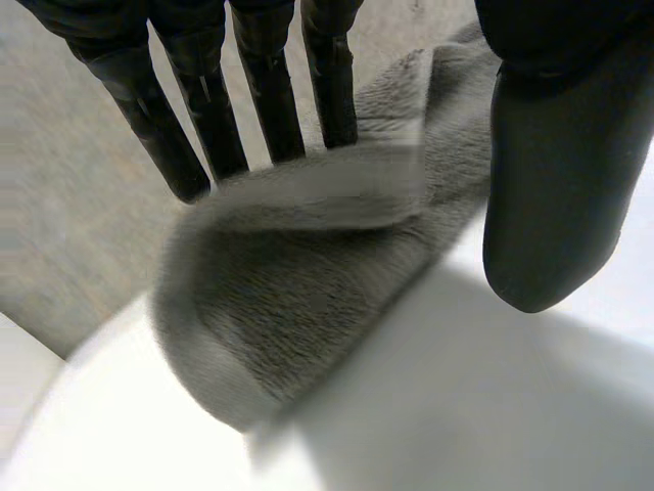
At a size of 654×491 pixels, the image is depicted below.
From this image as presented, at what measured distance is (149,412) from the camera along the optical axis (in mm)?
283

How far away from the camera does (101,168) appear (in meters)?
0.559

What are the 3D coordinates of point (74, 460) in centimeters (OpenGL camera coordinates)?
(-18.9, -15.8, -29.5)

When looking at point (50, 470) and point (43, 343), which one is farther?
point (43, 343)

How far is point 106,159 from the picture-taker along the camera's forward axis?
55.9 centimetres

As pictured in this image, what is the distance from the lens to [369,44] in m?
0.647

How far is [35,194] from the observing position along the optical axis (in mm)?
540

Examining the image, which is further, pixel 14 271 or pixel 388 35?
pixel 388 35

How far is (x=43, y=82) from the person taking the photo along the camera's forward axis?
1.695 ft

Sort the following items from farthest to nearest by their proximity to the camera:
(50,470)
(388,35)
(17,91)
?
(388,35) → (17,91) → (50,470)

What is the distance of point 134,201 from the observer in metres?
0.582

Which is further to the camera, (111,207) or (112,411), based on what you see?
(111,207)

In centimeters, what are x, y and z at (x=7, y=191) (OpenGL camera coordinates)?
(-42.7, 7.6, -53.0)

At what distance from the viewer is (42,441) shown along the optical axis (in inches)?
14.58

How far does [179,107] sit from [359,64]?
291mm

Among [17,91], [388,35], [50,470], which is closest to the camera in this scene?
[50,470]

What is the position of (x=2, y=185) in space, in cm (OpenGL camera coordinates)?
(-43.1, 8.4, -52.6)

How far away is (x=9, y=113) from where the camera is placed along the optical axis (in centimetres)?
51.3

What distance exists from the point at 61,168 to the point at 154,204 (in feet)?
0.413

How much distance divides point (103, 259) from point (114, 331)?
12.1cm

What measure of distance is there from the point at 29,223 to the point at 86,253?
79mm

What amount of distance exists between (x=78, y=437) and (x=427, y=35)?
0.728 metres

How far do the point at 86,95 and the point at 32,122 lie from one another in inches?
2.99
